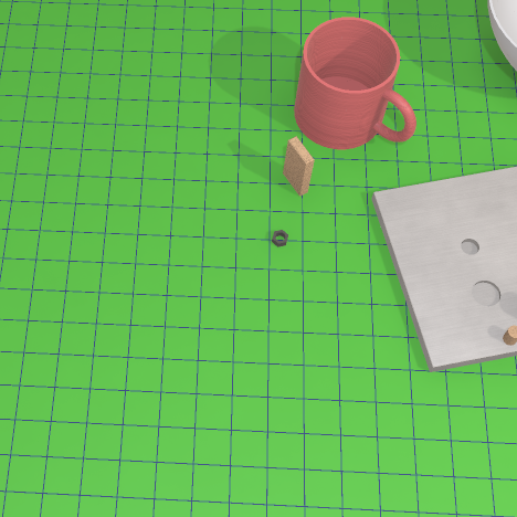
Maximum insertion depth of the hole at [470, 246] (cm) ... 0.6 centimeters
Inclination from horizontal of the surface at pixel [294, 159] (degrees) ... 89 degrees
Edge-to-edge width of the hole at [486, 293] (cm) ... 2.4 centimeters
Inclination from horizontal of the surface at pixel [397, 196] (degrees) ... 0 degrees
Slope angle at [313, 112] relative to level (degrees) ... 90 degrees
